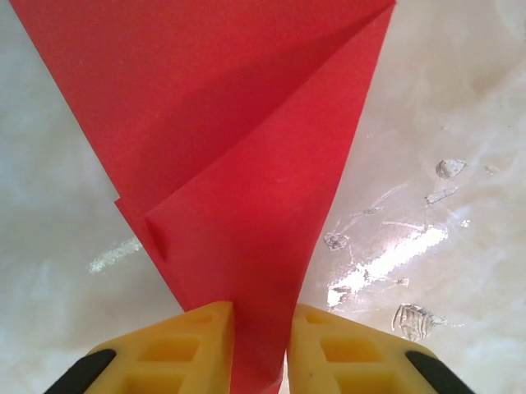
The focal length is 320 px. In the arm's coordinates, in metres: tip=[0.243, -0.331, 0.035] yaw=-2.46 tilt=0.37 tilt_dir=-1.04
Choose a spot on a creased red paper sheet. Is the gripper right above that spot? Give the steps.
Creased red paper sheet: pixel (216, 110)
Spot straight below the gripper: (256, 288)
Gap right in the image ≈ -0.014 m
Gap up in the image ≈ 0.063 m
Image right, in the arm's axes = (cos(yaw), sin(yaw)) = (cos(-2.46), sin(-2.46)) = (-0.777, -0.630)
Image up, in the arm's axes = (-sin(yaw), cos(yaw)) = (0.630, -0.777)
Move = gap right * image right + gap up * image up = -0.014 * (-0.777, -0.630) + 0.063 * (0.630, -0.777) = (0.051, -0.040) m
Goal = tip + move = (0.243, -0.331) + (0.051, -0.040) = (0.294, -0.371) m
Length of the move = sqrt(0.051^2 + (-0.040)^2) = 0.065 m
Lined up (within 0.02 m)? 0.065 >= 0.02, so no
